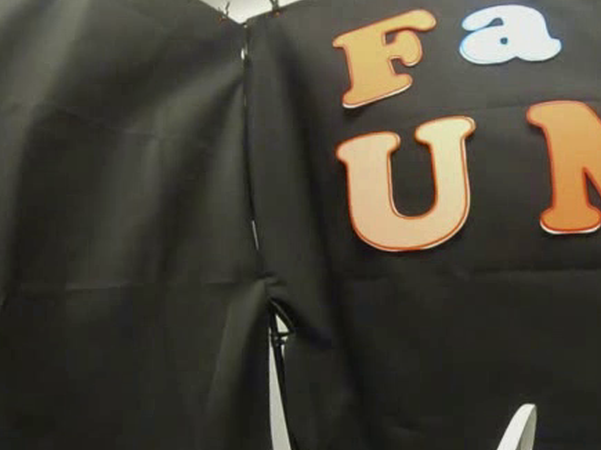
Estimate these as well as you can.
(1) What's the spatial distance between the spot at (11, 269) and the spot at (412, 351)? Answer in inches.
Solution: Approx. 34.2 inches
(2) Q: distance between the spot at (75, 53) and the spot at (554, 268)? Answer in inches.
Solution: Approx. 46.3 inches
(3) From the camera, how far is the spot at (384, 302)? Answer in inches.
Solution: Approx. 41.1 inches
